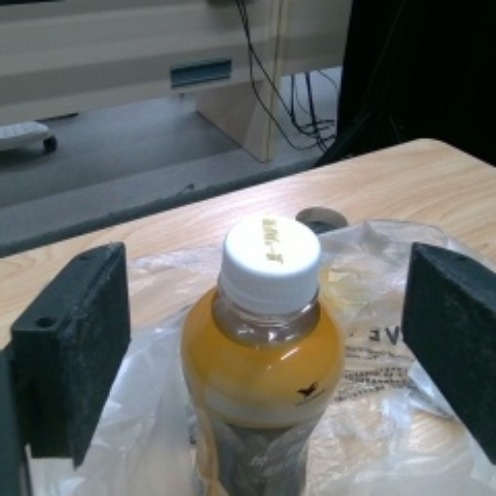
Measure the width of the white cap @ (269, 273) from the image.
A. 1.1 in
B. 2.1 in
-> A. 1.1 in
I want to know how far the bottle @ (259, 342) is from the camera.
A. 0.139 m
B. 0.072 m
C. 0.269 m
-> A. 0.139 m
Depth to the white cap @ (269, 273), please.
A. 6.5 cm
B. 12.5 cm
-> B. 12.5 cm
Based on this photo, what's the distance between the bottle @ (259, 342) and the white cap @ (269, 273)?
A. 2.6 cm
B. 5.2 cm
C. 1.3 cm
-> A. 2.6 cm
